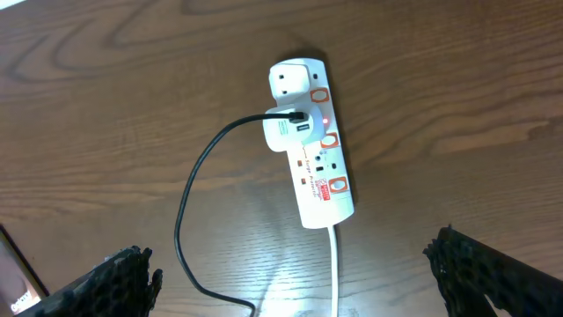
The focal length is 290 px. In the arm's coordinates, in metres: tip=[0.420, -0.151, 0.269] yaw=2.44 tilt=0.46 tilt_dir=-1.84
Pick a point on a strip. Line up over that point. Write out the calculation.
Strip: pixel (318, 172)
Spot straight below the gripper: (323, 183)
Gap right in the picture ≈ -0.005 m
Gap up in the picture ≈ 0.014 m
Picture right, in the arm's axes = (cos(yaw), sin(yaw)) = (cos(2.44), sin(2.44)) = (-0.764, 0.645)
Picture up, in the arm's axes = (-sin(yaw), cos(yaw)) = (-0.645, -0.764)
Move = gap right * picture right + gap up * picture up = -0.005 * (-0.764, 0.645) + 0.014 * (-0.645, -0.764) = (-0.005, -0.014) m
New position = tip + move = (0.420, -0.151) + (-0.005, -0.014) = (0.415, -0.165) m
Distance to move = sqrt((-0.005)^2 + (-0.014)^2) = 0.015 m
Lined up already (within 0.02 m)? 0.015 < 0.02, so yes
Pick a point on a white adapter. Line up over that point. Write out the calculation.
White adapter: pixel (286, 130)
Spot straight below the gripper: (323, 183)
Gap right in the picture ≈ -0.041 m
Gap up in the picture ≈ 0.062 m
Picture right, in the arm's axes = (cos(yaw), sin(yaw)) = (cos(2.44), sin(2.44)) = (-0.764, 0.645)
Picture up, in the arm's axes = (-sin(yaw), cos(yaw)) = (-0.645, -0.764)
Move = gap right * picture right + gap up * picture up = -0.041 * (-0.764, 0.645) + 0.062 * (-0.645, -0.764) = (-0.009, -0.074) m
New position = tip + move = (0.420, -0.151) + (-0.009, -0.074) = (0.411, -0.225) m
Distance to move = sqrt((-0.009)^2 + (-0.074)^2) = 0.075 m
Lined up already (within 0.02 m)? 0.075 >= 0.02, so no
